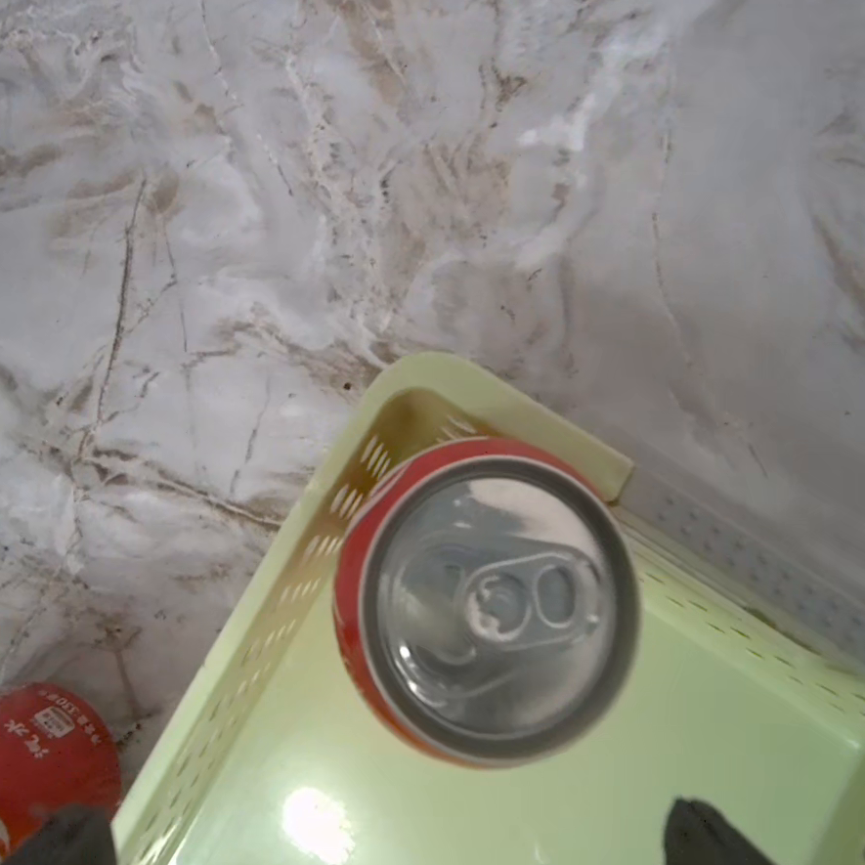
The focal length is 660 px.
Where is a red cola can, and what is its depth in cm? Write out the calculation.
Location: (490, 614)
Opposite edges: (341, 650), (628, 554)
Size in pixels = √((628 − 341)² + (650 − 554)²) = 303 px
Actual size ≈ 5.9 cm
Distance from the camera = focal length × actual size / size in pixels = 660 × 5.9 / 303 = 12.9 cm
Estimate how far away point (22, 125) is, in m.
0.261
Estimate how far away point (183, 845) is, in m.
0.230
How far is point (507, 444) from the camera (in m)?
0.137
